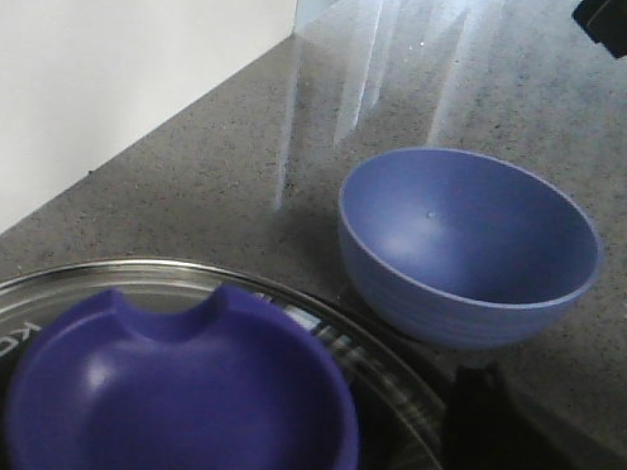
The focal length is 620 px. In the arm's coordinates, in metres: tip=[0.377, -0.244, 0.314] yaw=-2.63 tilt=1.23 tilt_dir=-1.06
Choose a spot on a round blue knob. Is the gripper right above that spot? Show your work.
Round blue knob: pixel (181, 428)
Where the gripper would land: (223, 407)
Offset right in the picture ≈ -0.007 m
Offset up in the picture ≈ -0.005 m
Picture right, in the arm's axes = (cos(yaw), sin(yaw)) = (cos(-2.63), sin(-2.63)) = (-0.872, -0.490)
Picture up, in the arm's axes = (-sin(yaw), cos(yaw)) = (0.490, -0.872)
Move = offset right × picture right + offset up × picture up = -0.007 × (-0.872, -0.490) + (-0.005) × (0.490, -0.872) = (0.004, 0.008) m
Goal = tip + move = (0.377, -0.244) + (0.004, 0.008) = (0.381, -0.236) m
Distance to move = √(0.004² + 0.008²) = 0.009 m
Lined up (within 0.02 m)? 0.009 < 0.02, so yes
